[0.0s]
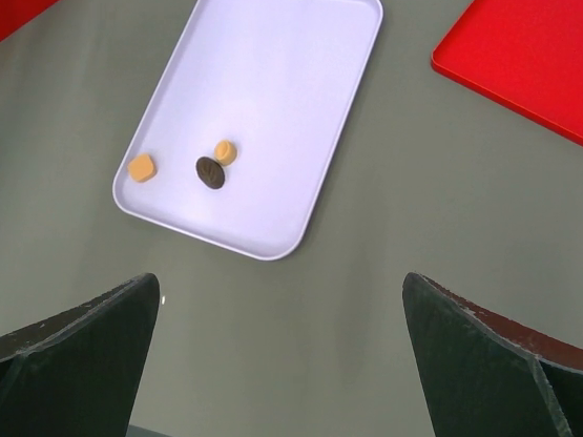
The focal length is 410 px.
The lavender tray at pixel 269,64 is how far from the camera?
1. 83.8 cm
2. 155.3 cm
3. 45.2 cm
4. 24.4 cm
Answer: 3.
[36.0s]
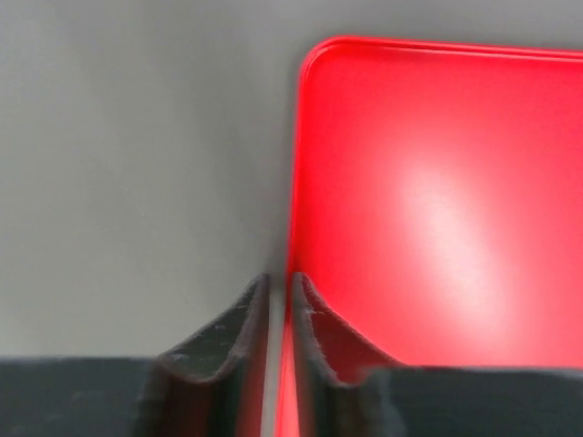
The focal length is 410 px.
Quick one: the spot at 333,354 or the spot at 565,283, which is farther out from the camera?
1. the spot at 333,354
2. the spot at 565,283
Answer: 2.
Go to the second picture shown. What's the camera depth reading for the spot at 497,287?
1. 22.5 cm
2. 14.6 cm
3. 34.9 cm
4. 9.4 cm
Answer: 2.
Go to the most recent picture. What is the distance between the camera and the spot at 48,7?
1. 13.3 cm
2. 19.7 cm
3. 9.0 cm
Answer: 1.
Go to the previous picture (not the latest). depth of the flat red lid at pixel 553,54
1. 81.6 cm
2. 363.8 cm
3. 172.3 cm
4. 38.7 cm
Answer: 4.
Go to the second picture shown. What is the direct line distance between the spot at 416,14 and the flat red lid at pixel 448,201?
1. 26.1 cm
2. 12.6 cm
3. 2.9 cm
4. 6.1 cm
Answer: 4.
